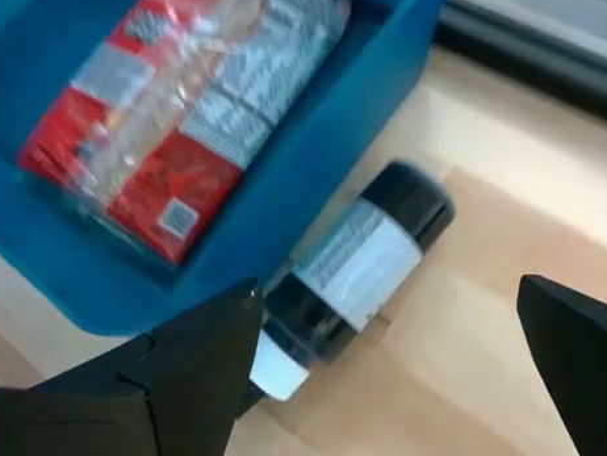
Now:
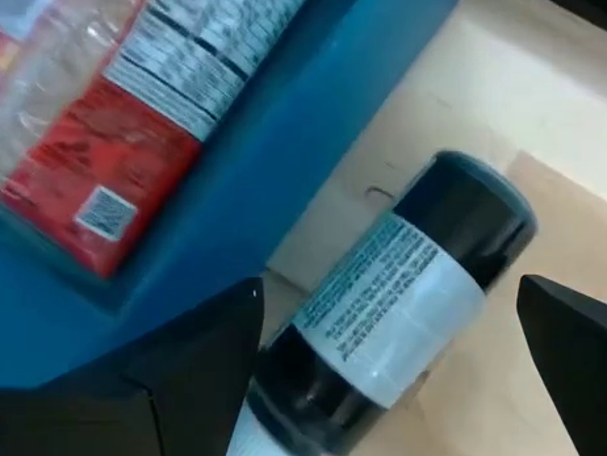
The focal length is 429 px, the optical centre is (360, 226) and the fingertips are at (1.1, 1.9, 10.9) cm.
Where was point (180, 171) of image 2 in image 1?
[228, 189]
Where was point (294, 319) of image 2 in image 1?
[293, 269]
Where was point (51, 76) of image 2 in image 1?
[144, 130]
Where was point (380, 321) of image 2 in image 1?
[347, 262]
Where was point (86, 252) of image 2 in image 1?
[163, 246]
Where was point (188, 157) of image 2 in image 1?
[234, 179]
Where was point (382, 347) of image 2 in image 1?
[348, 277]
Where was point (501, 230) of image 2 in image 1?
[429, 210]
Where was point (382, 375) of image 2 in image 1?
[349, 298]
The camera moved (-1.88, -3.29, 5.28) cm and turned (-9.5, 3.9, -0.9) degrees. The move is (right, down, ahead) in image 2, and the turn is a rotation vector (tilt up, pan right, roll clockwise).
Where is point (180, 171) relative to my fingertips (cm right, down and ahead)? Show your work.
Same point in image 1: (228, 189)
Lens distortion: small
Without the rotation = (228, 189) rotated by (9.5, -3.9, 0.9) degrees = (192, 111)
Shift in y = 111 − 171 = -60 px
Pixels from centre = 111 − 226 = -115 px
Depth = (focal length × move down − pixels from centre × move ahead) / shift = (429 × (-3.29) − (-115) × 5.28) / (-60) = (-1411.41 − (-607.2)) / (-60) = -804.21 / (-60) = 13.4 cm
Right of the camera = (x − centre x) × depth / focal length = (180 − 360) × 13.4 / 429 = -5.6 cm
Down from the camera = (y − centre y) × depth / focal length = (171 − 226) × 13.4 / 429 = -1.7 cm
From the fingertips = (right, down, depth) − fingertips = (-5.6, -1.7, 13.4) − (1.1, 1.9, 10.9) = (-6.7, -3.6, 2.5) cm
Between the fingers? no
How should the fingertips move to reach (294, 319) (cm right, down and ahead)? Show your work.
Same point in image 1: (293, 269)
Lens distortion: small
Without the rotation = (293, 269) rotated by (9.5, -3.9, 0.9) degrees = (263, 196)
Shift in y = 196 − 319 = -123 px
Pixels from centre = 196 − 226 = -30 px
Depth = (focal length × move down − pixels from centre × move ahead) / shift = (429 × (-3.29) − (-30) × 5.28) / (-123) = (-1411.41 − (-158.4)) / (-123) = -1253.01 / (-123) = 10.2 cm
Right of the camera = (x − centre x) × depth / focal length = (294 − 360) × 10.2 / 429 = -1.6 cm
Down from the camera = (y − centre y) × depth / focal length = (319 − 226) × 10.2 / 429 = 2.2 cm
From the fingertips = (right, down, depth) − fingertips = (-1.6, 2.2, 10.2) − (1.1, 1.9, 10.9) = (-2.7, 0.3, -0.7) cm
Between the fingers? maybe
